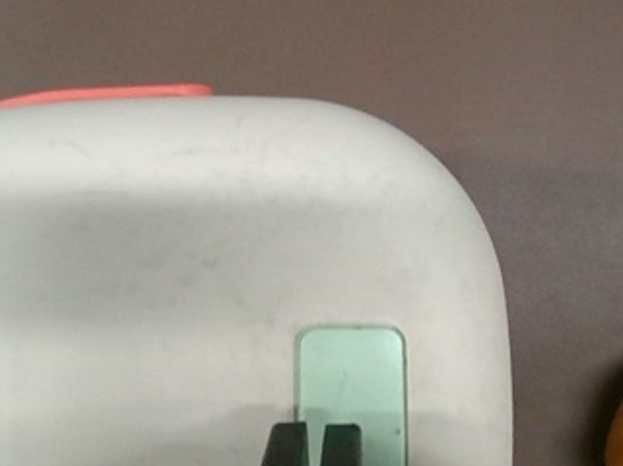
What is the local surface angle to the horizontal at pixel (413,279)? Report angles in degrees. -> 9
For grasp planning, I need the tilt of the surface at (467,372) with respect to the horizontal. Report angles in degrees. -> 30
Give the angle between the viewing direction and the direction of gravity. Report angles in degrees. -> 9
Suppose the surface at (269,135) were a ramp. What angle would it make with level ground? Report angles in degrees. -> 23
